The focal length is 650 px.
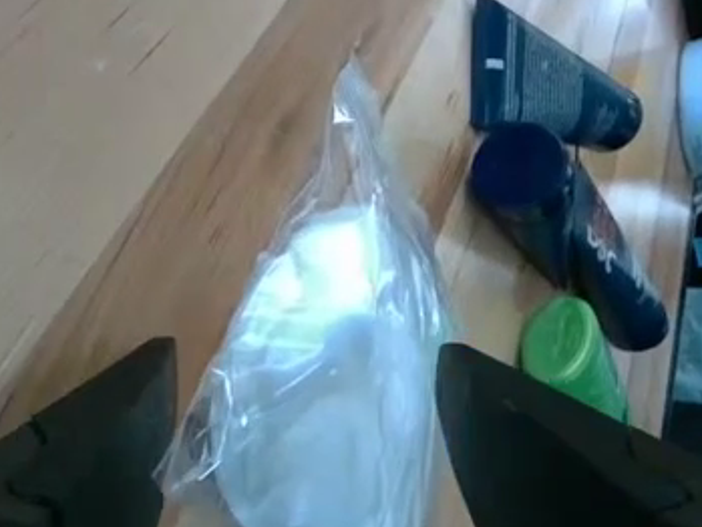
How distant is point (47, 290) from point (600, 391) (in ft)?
0.713

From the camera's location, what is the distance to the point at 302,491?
116 mm

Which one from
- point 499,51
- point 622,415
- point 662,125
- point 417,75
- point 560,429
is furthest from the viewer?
point 662,125

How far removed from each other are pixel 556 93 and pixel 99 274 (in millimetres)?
194

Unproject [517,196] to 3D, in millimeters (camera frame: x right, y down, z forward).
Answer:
(51, -21, 214)

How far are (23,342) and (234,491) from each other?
4.4 centimetres

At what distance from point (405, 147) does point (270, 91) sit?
6.1cm

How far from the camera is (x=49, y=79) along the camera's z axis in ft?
0.323

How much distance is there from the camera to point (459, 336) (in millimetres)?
221

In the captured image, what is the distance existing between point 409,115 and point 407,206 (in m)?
0.029

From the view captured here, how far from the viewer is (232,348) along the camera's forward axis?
0.112 meters

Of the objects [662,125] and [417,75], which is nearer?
[417,75]

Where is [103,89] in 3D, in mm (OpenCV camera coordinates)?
(-43, -30, 107)

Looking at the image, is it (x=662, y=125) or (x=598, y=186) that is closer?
(x=598, y=186)

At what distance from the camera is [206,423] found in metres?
0.110

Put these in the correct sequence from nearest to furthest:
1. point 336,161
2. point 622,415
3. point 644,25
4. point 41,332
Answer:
point 41,332 → point 336,161 → point 622,415 → point 644,25

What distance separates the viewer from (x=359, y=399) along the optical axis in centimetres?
12.2

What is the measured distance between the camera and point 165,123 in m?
0.119

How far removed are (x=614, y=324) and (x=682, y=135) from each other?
1.051 feet

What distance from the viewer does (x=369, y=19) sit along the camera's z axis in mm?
181

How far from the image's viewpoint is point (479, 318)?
0.238 meters

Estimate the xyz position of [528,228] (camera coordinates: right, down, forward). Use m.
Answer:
(0.059, -0.012, 0.234)

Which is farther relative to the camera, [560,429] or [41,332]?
[41,332]
